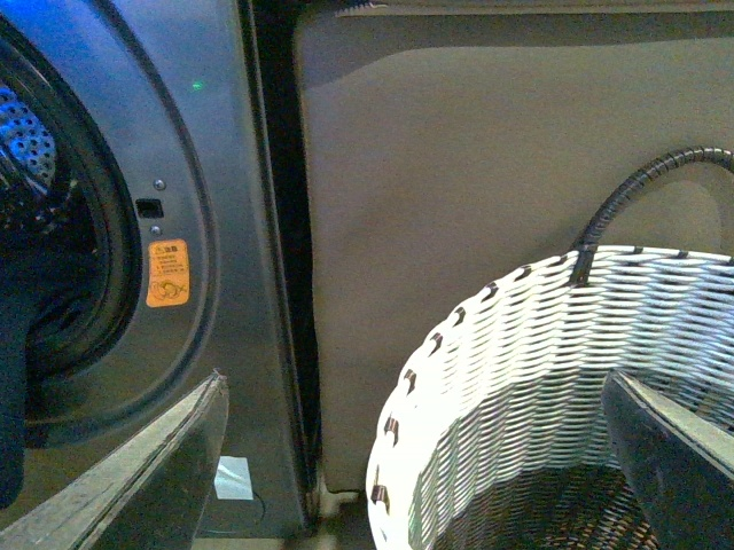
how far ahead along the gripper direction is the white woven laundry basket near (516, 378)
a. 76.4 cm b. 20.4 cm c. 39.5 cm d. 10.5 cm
b.
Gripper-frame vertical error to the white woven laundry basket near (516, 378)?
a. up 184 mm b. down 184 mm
b.
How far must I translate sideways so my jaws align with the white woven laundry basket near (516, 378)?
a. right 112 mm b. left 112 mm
a.
